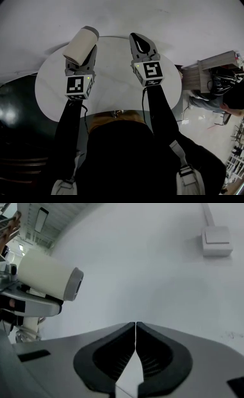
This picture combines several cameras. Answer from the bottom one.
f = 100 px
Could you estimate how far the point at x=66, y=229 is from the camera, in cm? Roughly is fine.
173 centimetres.

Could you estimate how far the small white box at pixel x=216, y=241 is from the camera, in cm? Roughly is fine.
14 centimetres.

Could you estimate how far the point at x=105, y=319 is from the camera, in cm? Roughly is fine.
43 centimetres.

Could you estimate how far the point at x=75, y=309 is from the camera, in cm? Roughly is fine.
62 centimetres.

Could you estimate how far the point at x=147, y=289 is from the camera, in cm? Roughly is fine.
31 centimetres.

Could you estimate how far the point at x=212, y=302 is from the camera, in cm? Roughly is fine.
19 centimetres.

